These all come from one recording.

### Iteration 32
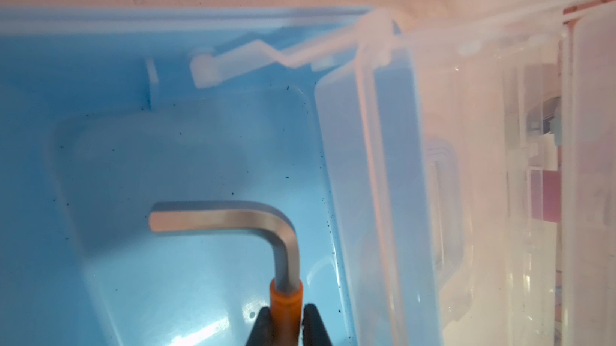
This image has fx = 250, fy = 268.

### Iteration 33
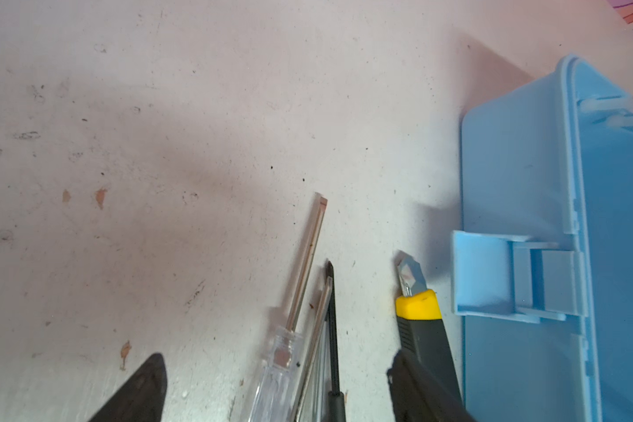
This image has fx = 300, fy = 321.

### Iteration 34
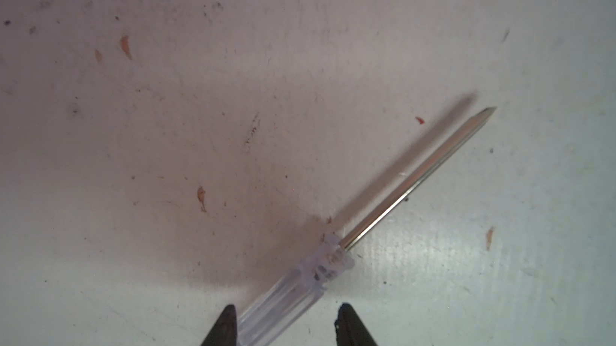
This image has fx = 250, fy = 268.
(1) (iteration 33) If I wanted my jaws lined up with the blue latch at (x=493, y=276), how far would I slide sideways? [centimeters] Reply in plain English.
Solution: Probably 13.7 centimeters right.
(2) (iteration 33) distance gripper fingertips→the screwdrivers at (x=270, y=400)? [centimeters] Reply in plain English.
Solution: I estimate 6.5 centimeters.
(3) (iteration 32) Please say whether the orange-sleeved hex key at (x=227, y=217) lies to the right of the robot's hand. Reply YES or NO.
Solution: NO
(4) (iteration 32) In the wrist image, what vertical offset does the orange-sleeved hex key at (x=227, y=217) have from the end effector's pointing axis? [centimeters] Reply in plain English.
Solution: Moving 4.8 centimeters up aligns it.
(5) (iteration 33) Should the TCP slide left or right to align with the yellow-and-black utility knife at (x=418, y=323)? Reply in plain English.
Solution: I'd say right.
